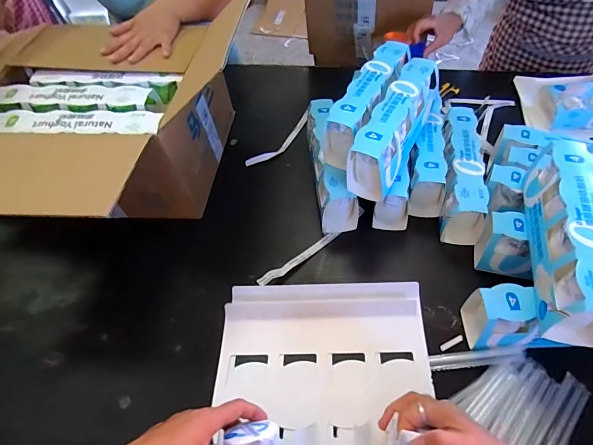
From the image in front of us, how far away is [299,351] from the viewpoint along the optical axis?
1.604 feet

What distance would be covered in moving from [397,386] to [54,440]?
45.6 centimetres

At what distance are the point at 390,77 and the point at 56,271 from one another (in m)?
0.668

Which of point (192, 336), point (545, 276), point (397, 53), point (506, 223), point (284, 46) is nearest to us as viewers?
point (545, 276)

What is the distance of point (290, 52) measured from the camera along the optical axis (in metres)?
2.380

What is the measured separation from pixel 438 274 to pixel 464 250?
7.0 cm

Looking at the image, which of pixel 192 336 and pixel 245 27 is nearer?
pixel 192 336

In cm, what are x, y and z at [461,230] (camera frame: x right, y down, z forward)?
(30.1, 1.5, 62.8)

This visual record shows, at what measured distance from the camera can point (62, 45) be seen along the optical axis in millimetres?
711

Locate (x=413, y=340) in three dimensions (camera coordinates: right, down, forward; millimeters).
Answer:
(161, 160, 478)

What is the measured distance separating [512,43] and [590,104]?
1.057 feet

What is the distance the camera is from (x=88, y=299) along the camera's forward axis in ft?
2.116

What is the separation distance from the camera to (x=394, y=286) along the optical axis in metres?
0.512

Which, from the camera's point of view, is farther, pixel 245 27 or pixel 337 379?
pixel 245 27

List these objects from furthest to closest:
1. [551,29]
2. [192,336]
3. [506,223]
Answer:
[551,29]
[192,336]
[506,223]

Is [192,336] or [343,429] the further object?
[192,336]

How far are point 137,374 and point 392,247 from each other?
1.473 ft

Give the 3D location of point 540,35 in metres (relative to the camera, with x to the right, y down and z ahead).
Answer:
(0.625, -0.477, 0.865)

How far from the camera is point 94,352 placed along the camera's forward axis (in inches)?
22.47

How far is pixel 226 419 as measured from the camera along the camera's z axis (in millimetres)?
365

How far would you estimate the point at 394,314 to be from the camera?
0.497m

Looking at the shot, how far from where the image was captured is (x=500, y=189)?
0.597 m

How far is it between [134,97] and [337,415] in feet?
1.837
